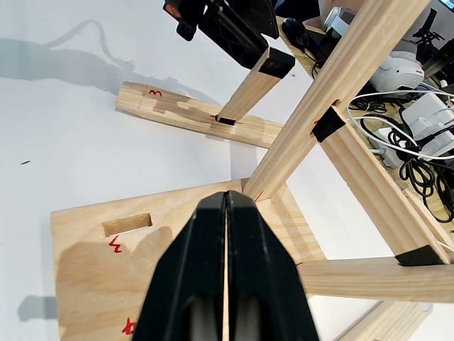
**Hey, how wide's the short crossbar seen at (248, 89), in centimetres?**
Close to 2.8 cm.

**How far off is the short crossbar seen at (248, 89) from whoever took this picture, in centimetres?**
Depth: 22.1 cm.

